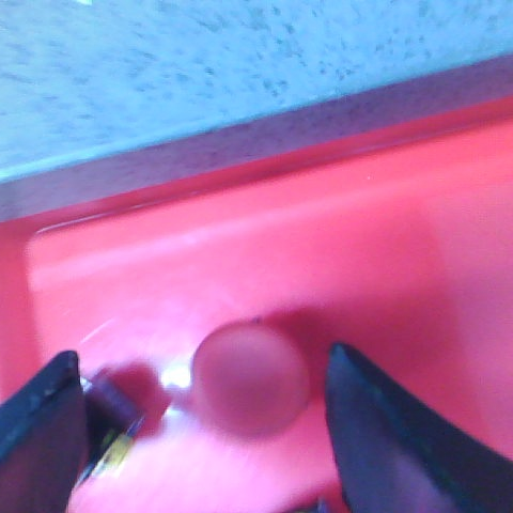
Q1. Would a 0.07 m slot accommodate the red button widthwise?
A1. yep

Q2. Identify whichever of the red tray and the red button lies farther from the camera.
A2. red tray

